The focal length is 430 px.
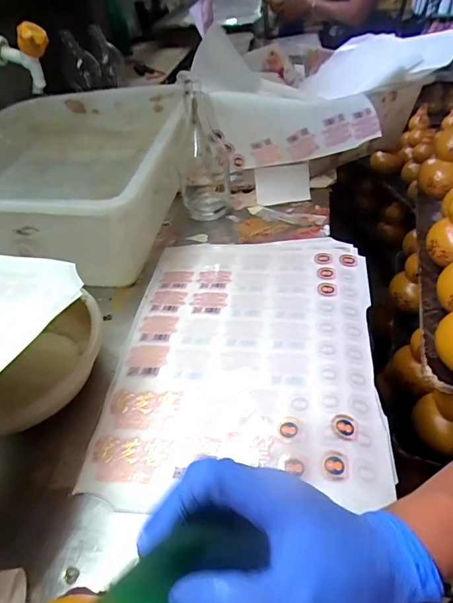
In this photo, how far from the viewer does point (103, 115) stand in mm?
842

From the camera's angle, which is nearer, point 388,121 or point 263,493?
point 263,493

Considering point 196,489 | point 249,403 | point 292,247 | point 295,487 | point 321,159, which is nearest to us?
point 196,489

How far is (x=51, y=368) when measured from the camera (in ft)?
1.47

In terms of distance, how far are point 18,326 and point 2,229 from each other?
0.740 feet

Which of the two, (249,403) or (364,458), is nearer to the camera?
(364,458)

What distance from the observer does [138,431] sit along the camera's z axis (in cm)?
42.8

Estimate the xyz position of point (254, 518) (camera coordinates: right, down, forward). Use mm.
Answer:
(14, 106, 212)

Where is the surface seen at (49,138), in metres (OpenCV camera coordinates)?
(-0.338, -0.311, 0.827)

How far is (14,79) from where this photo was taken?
3.372 ft

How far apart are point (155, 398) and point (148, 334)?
90 mm

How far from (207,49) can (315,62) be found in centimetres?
39.3

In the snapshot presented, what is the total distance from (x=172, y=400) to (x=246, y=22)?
1812 millimetres

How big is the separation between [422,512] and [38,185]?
2.403 feet

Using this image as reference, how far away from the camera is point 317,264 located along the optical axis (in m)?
0.60

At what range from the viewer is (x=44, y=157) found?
0.78 m

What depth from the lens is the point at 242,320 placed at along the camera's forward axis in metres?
0.52

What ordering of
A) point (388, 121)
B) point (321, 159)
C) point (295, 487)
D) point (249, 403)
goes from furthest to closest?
point (388, 121)
point (321, 159)
point (249, 403)
point (295, 487)

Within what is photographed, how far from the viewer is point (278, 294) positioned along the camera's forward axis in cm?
55.3

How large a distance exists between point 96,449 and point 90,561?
100 mm

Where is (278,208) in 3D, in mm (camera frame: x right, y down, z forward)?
(90, -160, 742)

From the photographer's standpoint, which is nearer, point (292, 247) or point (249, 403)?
point (249, 403)

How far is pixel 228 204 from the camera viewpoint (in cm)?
77.5
